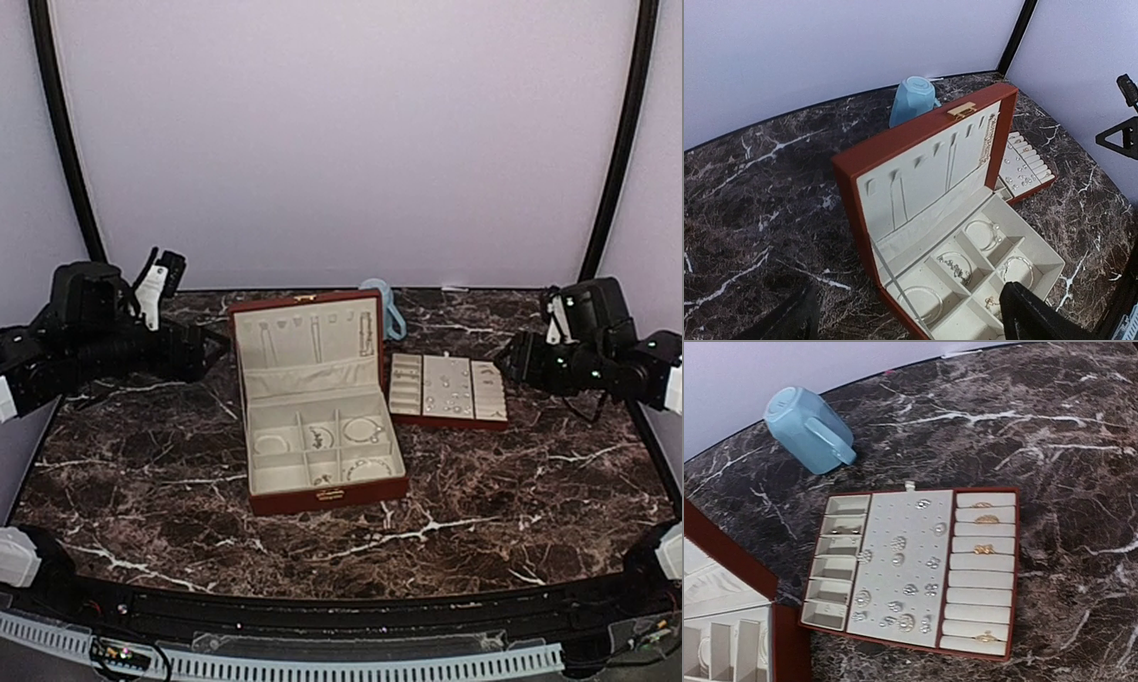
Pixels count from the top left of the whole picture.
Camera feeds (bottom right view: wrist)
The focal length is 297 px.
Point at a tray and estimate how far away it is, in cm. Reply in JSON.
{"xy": [980, 579], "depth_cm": 24.2}
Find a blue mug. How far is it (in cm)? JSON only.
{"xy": [809, 428], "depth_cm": 31.7}
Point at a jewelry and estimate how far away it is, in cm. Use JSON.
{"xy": [910, 589], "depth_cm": 26.4}
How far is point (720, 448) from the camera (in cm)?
57.4
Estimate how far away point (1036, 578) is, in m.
0.242
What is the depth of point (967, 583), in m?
0.246
